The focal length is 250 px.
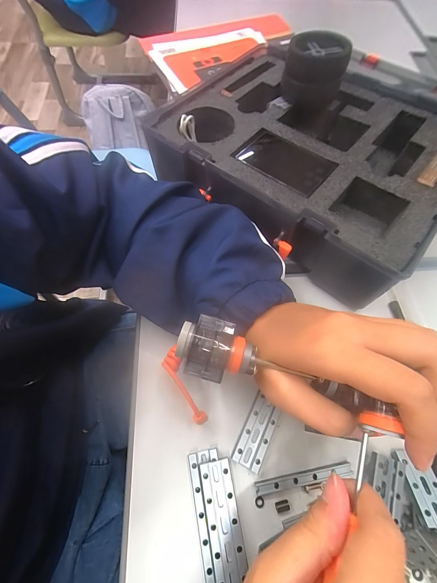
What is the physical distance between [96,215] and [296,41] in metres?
0.283

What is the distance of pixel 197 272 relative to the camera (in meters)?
0.206

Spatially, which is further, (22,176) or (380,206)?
(380,206)

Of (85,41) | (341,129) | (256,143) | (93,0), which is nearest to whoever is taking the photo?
(256,143)

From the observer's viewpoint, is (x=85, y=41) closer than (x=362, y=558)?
No

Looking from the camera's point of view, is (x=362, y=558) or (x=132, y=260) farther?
(x=132, y=260)

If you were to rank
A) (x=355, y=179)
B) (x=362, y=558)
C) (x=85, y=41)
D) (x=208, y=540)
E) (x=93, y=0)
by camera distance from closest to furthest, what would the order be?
(x=362, y=558) → (x=208, y=540) → (x=355, y=179) → (x=93, y=0) → (x=85, y=41)

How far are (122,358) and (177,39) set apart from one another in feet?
1.882

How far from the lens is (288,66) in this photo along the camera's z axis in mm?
299

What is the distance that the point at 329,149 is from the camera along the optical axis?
0.265 meters

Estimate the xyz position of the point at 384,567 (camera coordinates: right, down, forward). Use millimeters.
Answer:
(65, 108, 96)

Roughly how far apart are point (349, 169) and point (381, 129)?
8.1 cm

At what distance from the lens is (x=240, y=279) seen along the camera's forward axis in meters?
0.198

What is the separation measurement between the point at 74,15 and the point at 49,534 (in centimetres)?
148.4

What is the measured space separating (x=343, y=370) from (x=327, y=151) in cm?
23.4

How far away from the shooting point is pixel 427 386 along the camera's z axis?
0.110 meters

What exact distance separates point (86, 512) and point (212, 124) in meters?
0.485

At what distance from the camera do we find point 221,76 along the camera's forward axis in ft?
1.091

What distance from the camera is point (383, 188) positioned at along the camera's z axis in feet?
0.791

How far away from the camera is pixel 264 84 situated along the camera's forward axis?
0.326 metres

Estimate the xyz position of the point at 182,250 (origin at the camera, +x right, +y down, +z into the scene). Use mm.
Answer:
(-30, -33, 213)

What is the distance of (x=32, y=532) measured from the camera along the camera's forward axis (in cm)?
23.6

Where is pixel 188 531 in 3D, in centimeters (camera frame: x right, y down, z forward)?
(-2.2, 17.8, 18.4)
